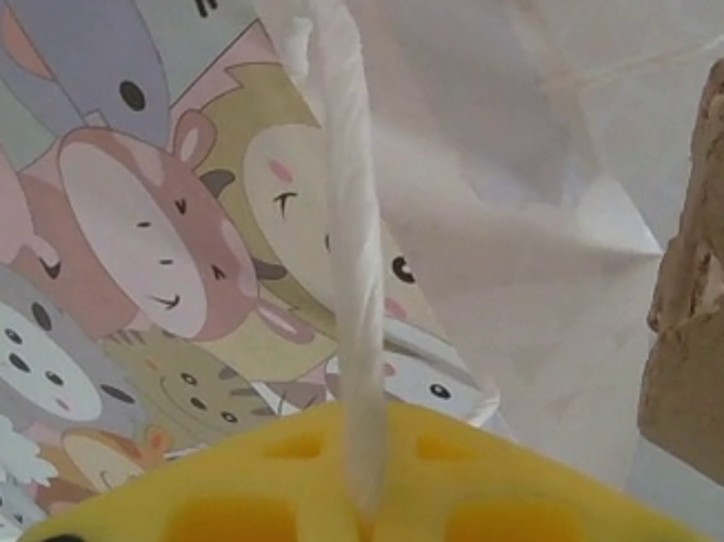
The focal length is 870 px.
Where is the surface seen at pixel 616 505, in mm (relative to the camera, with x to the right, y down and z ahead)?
(20, 18, 71)

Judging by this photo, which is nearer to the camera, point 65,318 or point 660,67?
point 65,318

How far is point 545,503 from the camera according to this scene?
7.2 cm

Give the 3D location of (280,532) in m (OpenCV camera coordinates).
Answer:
(-0.007, 0.021, 0.073)

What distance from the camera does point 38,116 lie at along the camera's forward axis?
16.2 centimetres

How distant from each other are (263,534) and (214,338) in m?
0.114

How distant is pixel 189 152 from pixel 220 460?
0.270ft

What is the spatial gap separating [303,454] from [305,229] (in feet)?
0.236

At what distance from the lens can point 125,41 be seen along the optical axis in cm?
14.0

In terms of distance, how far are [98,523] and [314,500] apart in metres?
0.017

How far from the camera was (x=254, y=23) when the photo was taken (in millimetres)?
127

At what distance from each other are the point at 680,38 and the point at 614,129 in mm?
71

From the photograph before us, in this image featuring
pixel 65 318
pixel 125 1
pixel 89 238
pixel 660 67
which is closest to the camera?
pixel 125 1

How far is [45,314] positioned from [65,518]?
150 millimetres

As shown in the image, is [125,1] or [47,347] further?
[47,347]

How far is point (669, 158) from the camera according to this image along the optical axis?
0.548 m

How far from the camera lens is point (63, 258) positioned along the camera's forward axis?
0.190m

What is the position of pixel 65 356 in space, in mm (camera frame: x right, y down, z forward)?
(-74, 21, 220)

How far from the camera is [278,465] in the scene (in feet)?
0.255

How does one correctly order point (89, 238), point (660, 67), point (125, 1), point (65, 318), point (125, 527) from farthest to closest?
point (660, 67)
point (65, 318)
point (89, 238)
point (125, 1)
point (125, 527)

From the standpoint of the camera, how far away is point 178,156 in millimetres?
152

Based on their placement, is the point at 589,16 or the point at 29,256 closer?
the point at 29,256

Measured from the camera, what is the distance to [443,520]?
7.1 cm
